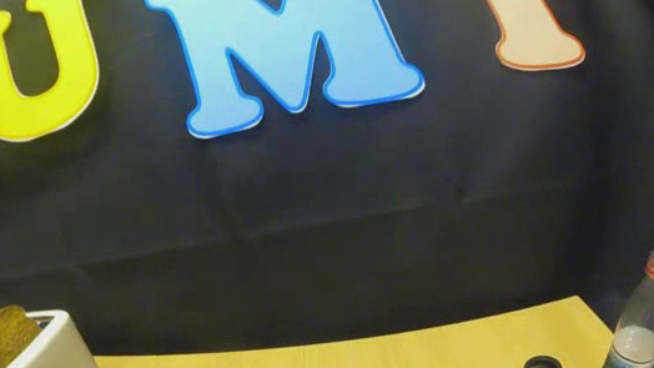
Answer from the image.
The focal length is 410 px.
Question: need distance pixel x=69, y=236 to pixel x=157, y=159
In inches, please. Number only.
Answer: 8.8

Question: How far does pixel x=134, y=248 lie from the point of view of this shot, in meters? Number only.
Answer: 0.574

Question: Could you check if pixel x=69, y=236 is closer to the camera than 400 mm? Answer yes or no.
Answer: no

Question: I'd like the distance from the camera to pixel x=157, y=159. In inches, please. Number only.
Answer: 22.0

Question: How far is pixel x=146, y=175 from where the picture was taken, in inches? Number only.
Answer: 22.1

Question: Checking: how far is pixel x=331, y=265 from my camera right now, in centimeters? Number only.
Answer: 59.3

